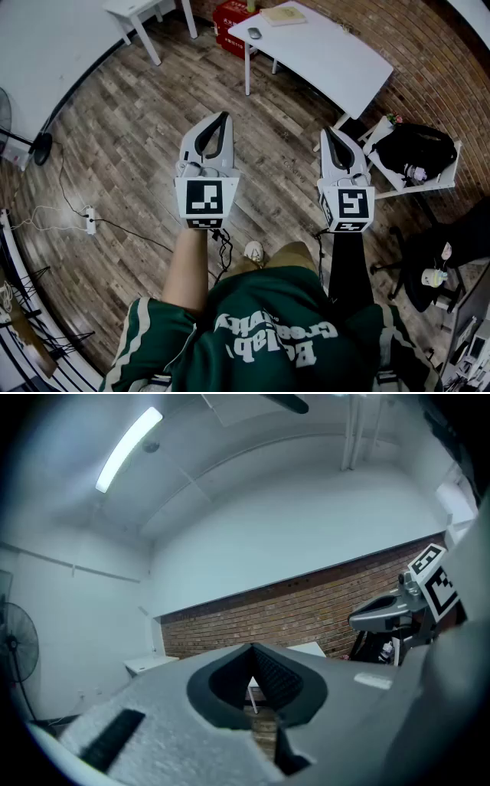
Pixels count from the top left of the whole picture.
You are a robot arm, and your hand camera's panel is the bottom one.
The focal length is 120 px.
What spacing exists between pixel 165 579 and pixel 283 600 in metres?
1.852

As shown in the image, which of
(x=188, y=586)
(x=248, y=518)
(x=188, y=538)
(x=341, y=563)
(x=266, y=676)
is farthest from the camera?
(x=188, y=538)

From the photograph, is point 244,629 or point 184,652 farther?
point 184,652

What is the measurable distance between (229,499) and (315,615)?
74.95 inches

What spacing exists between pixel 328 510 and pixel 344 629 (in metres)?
1.276

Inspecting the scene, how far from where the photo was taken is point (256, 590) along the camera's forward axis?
1290 mm

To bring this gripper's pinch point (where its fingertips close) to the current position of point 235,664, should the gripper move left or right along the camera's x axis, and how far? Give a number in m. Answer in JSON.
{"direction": "left", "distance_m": 0.017}

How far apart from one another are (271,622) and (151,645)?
2.082 meters

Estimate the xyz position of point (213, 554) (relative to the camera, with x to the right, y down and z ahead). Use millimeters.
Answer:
(-438, -437, 1399)

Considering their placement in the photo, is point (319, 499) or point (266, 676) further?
point (319, 499)

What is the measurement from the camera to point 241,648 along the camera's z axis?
0.098 m

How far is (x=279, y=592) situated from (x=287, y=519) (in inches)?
32.32

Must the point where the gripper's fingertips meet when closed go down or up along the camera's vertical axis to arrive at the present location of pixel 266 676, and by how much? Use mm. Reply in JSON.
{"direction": "down", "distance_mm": 21}

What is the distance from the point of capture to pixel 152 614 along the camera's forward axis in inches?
68.65

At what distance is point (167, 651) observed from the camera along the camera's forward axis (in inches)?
66.48

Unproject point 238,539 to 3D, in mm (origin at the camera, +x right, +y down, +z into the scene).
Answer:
(-109, -578, 1298)

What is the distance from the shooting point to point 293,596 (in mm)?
1141

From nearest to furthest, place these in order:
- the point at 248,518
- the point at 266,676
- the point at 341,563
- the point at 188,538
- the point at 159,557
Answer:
the point at 266,676 < the point at 341,563 < the point at 248,518 < the point at 188,538 < the point at 159,557

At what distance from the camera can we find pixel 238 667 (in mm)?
83

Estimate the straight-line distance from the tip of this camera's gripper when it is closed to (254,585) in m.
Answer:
1.056

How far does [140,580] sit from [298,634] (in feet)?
8.889

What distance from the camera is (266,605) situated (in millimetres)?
1230

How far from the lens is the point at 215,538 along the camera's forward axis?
1.431 meters

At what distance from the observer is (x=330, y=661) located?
0.062 metres

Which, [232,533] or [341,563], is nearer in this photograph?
[341,563]

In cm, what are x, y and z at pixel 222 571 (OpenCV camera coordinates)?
(-29.4, -19.5, 131.3)

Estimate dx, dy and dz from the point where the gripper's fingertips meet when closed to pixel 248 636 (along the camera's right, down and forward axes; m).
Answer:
(0.008, 0.481, 1.129)
